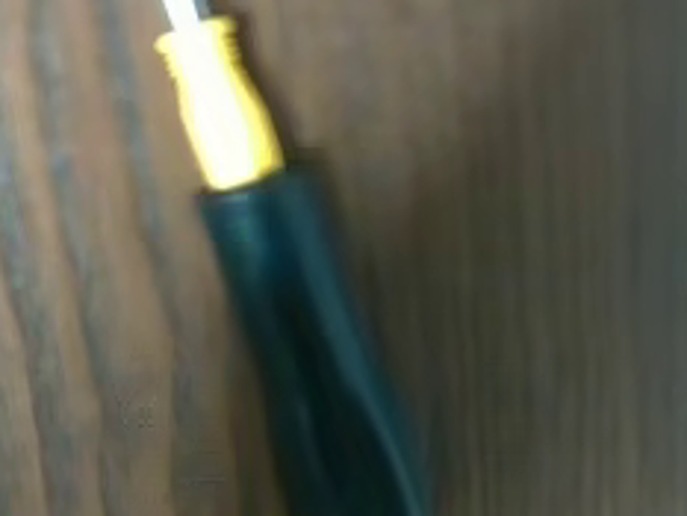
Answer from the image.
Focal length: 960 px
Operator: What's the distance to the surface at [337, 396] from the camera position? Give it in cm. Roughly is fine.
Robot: 17 centimeters
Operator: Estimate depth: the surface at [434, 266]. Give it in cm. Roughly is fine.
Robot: 17 centimeters
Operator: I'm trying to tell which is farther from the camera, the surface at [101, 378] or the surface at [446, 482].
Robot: the surface at [446, 482]
